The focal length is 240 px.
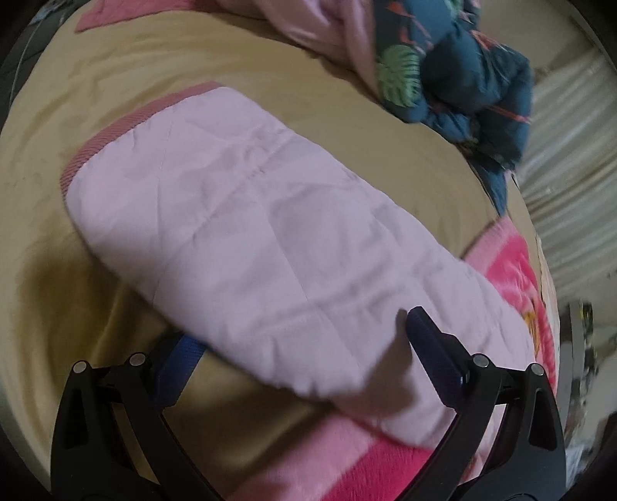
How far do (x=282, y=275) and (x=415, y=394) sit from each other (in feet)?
0.321

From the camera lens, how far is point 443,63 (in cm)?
28.9

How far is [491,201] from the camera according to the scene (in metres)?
0.455

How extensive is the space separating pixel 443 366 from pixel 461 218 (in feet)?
1.058

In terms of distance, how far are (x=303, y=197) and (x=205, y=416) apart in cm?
12.7

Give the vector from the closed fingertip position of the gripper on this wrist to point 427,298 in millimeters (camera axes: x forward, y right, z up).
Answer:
(2, 75, 2)

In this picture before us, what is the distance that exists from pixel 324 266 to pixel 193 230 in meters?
0.065

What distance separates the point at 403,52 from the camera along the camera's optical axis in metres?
0.244

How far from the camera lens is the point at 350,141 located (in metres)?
0.248

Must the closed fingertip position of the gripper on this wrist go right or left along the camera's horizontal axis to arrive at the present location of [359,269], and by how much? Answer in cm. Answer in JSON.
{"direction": "right", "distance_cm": 2.7}

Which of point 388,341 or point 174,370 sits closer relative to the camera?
point 174,370

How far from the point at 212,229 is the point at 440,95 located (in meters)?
0.529

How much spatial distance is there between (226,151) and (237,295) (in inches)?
3.29

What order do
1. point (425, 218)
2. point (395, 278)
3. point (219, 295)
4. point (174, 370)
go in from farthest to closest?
point (425, 218)
point (395, 278)
point (219, 295)
point (174, 370)

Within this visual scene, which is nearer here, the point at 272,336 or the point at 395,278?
the point at 272,336

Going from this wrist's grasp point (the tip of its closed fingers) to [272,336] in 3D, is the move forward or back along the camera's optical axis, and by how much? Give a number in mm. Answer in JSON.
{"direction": "back", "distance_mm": 35}

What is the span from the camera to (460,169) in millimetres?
416

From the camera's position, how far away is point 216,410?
0.089 meters

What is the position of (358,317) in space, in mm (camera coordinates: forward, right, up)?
(110, 24, -35)

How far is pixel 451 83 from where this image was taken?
0.326 meters

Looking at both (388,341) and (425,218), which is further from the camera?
(425,218)

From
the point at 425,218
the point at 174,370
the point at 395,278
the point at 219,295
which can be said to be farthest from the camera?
the point at 425,218

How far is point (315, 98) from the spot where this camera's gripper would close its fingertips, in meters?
0.247

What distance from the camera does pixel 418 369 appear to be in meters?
0.106

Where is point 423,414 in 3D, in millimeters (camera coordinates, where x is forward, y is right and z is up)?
(99, 67, -97)

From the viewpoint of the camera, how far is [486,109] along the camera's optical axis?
370mm

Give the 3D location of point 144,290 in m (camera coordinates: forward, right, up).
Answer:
(0.091, -0.077, -0.021)
